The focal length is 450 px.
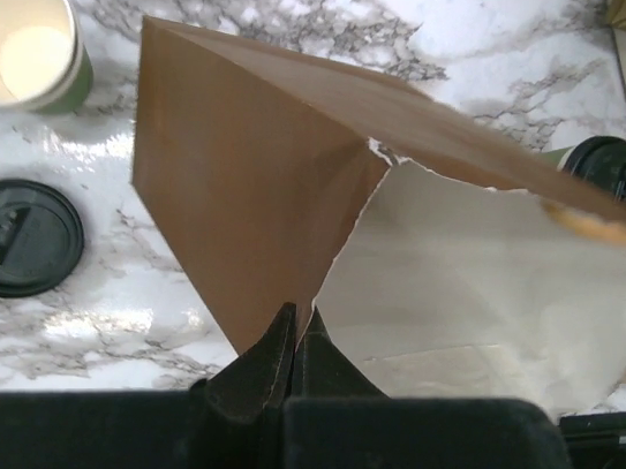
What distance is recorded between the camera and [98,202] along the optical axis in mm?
386

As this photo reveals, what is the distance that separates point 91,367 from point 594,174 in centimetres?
46.4

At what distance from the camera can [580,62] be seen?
500mm

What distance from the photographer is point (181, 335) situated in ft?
1.364

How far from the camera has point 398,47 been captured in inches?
17.45

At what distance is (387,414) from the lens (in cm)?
3.2

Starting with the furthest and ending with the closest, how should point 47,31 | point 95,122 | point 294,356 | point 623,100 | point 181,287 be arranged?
point 623,100
point 181,287
point 95,122
point 47,31
point 294,356

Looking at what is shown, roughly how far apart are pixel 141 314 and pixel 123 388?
0.072 meters

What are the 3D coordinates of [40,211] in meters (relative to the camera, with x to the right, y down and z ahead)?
(-0.217, -0.018, 0.362)

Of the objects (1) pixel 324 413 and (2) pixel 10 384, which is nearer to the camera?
(1) pixel 324 413

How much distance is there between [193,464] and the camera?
0.120 feet

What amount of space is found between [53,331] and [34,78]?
0.206 metres

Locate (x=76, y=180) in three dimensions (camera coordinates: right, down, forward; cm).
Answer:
(-19.8, -4.5, 38.1)

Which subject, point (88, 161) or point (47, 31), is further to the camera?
point (88, 161)

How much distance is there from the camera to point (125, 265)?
1.303ft

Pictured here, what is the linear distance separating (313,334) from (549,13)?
520mm

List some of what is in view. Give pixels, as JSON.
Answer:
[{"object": "tall brown paper bag", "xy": [247, 203]}]

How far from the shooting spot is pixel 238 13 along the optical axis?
1.318ft
